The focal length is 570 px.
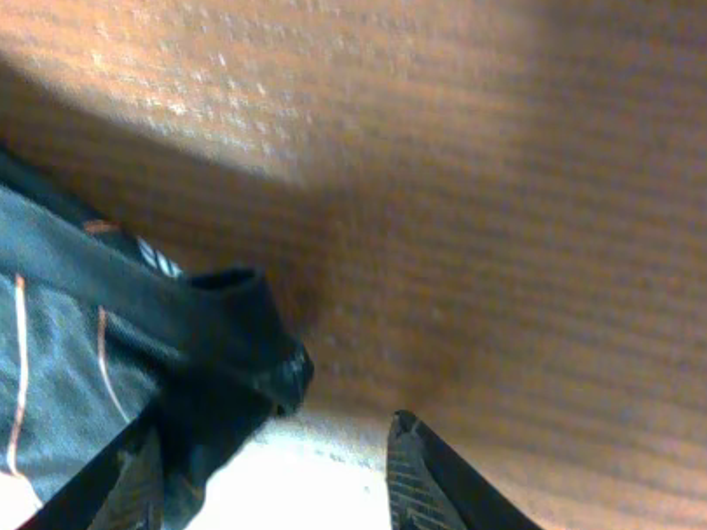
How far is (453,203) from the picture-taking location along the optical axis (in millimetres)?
100

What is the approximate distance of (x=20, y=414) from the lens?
3.74 inches

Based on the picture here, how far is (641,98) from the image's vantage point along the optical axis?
0.321 feet

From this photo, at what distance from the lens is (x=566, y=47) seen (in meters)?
0.096

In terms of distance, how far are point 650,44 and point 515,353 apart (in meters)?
0.054

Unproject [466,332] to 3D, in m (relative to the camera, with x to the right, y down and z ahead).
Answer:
(0.019, 0.012, 0.103)

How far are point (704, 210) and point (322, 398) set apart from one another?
0.071m

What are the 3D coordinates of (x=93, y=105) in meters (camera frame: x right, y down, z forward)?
(-0.047, -0.029, 0.096)

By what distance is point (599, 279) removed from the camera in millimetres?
102

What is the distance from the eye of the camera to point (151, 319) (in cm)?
9.3

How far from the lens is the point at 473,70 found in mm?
97

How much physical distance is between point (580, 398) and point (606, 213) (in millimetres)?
32

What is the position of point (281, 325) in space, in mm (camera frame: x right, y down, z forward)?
(-13, 11, 100)

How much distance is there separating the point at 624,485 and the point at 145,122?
10.6 cm

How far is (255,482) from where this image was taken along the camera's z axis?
0.348 feet

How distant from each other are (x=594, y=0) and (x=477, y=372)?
64 mm

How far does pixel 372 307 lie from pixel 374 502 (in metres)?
0.037

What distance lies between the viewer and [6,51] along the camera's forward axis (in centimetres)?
9.4
